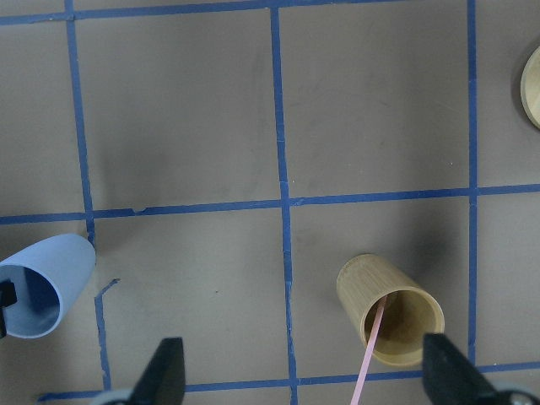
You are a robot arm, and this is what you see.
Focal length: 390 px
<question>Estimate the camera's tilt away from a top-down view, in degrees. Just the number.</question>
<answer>7</answer>
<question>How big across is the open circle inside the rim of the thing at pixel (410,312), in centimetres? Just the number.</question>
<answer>8</answer>
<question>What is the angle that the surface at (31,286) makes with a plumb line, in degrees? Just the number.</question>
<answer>14</answer>
